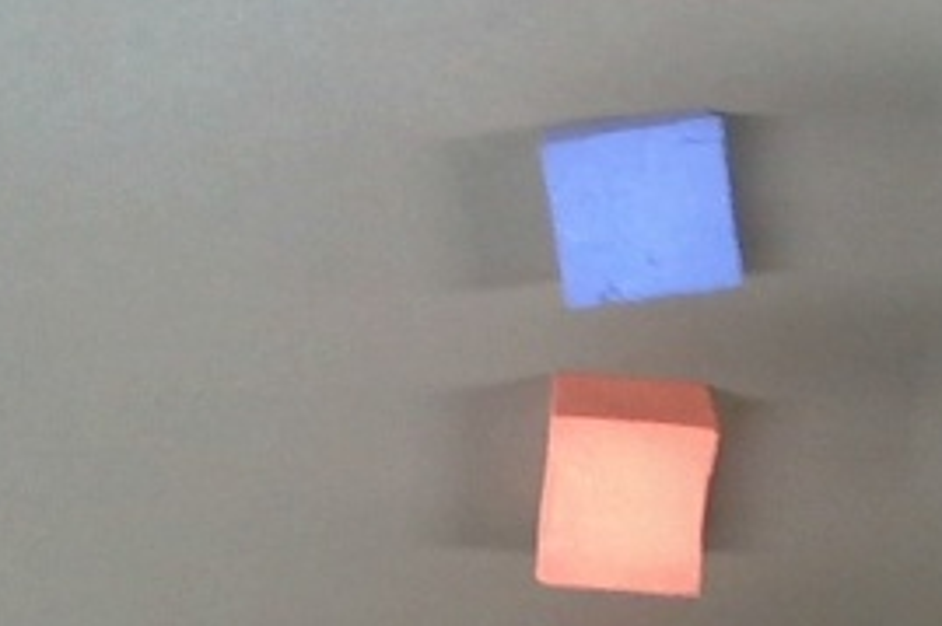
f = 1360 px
Question: How wide is the bluish-purple cube at x=639, y=187, so I know how far to open the claw, in centimeters? Round it. Say it as you would aloud.
Answer: Six centimetres

Question: Depth of the small matte orange foam cube at x=632, y=442 from the viewer, in centimeters? Round it. Say it as you would aloud.
Answer: Forty-eight centimetres

